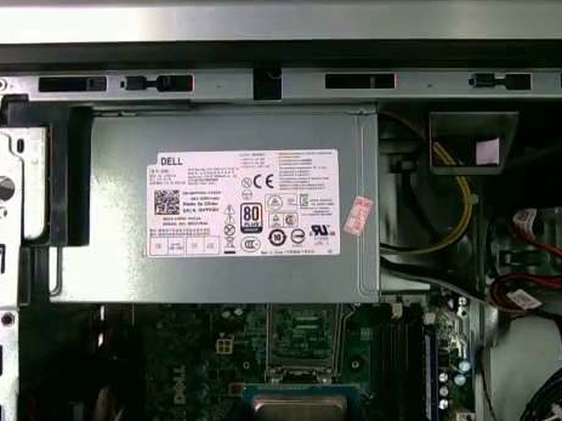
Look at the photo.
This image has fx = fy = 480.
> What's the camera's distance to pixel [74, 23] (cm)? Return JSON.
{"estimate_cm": 36.4}
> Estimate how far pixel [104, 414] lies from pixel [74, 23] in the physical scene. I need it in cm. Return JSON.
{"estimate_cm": 28.4}
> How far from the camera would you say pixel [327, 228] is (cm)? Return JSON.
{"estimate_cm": 19.3}
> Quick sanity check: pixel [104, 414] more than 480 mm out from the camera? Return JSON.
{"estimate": false}
